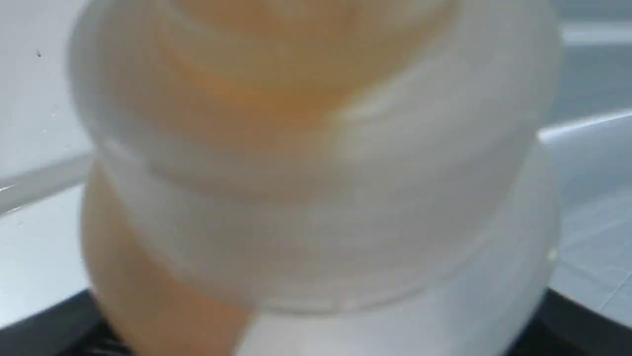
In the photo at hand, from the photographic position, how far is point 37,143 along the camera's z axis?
0.258 m

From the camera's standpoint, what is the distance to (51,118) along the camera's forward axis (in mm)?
256
